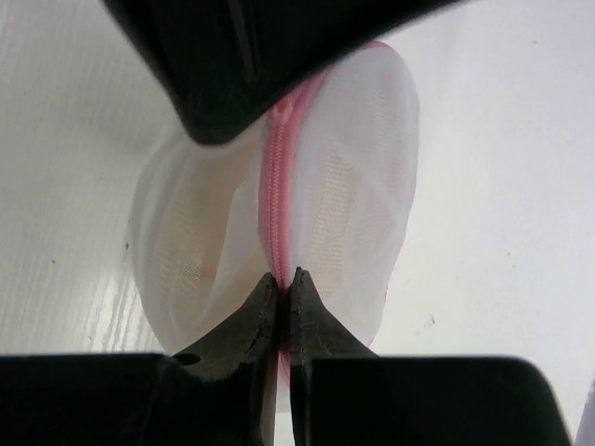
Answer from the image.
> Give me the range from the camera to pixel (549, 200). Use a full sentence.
From where the picture was taken, pixel (549, 200) is about 379 mm away.
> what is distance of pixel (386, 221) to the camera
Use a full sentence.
The distance between the camera and pixel (386, 221) comes out to 292 mm.
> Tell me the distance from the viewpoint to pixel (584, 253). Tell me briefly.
Pixel (584, 253) lies at roughly 417 mm from the camera.
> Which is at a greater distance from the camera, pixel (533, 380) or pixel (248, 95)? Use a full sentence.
Comparing pixel (533, 380) with pixel (248, 95), the object at greater depth is pixel (248, 95).
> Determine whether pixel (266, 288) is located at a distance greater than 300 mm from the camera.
No
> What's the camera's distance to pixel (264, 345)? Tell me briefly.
Looking through the camera, pixel (264, 345) is about 87 mm away.
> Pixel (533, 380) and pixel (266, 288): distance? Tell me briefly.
Between pixel (533, 380) and pixel (266, 288), the distance is 95 mm.
